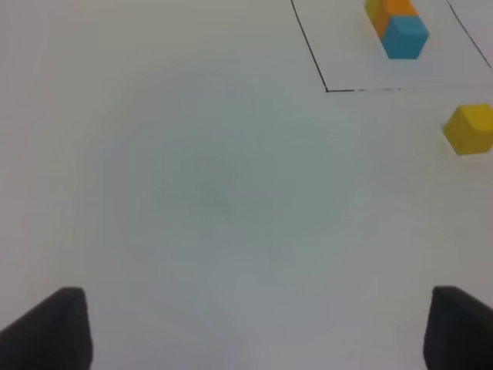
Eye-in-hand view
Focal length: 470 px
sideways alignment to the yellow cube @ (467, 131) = right by 223 millimetres
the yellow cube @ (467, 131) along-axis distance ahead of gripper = 368 millimetres
